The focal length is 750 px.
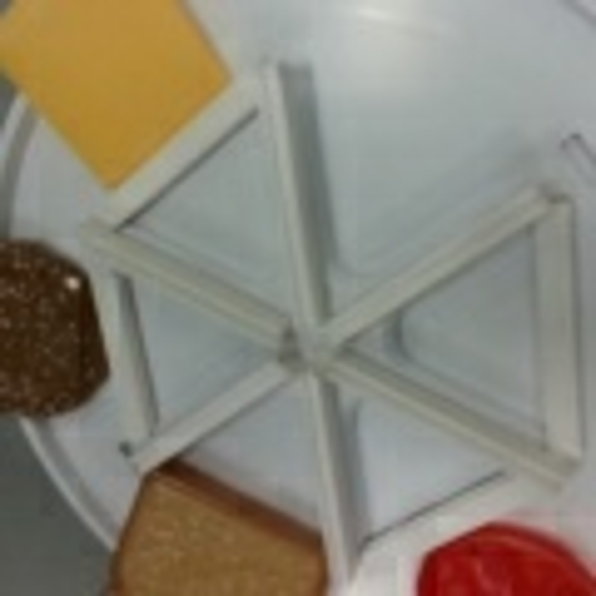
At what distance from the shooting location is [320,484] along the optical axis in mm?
263

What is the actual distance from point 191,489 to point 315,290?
99 millimetres

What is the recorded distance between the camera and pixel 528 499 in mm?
253

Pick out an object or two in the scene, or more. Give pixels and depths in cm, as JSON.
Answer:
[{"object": "tomato", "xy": [509, 563], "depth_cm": 26.1}]

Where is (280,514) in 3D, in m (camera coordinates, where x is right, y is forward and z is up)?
(-0.016, 0.290, -0.074)

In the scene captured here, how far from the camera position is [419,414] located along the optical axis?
0.794ft

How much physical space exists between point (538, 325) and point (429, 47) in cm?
9.2

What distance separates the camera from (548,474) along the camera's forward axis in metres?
0.235

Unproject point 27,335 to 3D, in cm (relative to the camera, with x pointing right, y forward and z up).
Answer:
(-11.2, 28.9, -0.5)

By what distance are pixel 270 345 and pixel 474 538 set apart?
10.0 centimetres

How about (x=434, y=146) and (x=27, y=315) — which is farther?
(x=27, y=315)

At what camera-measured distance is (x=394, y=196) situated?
0.242 metres

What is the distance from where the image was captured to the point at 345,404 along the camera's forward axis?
26.5cm

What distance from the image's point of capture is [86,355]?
29.0 centimetres

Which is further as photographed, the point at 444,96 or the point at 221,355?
the point at 221,355

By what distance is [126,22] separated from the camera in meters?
0.243

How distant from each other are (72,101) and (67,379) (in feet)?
0.345
